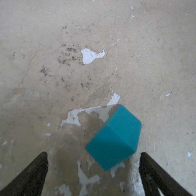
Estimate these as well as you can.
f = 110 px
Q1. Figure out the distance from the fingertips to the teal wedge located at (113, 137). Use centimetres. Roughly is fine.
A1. Approx. 3 centimetres.

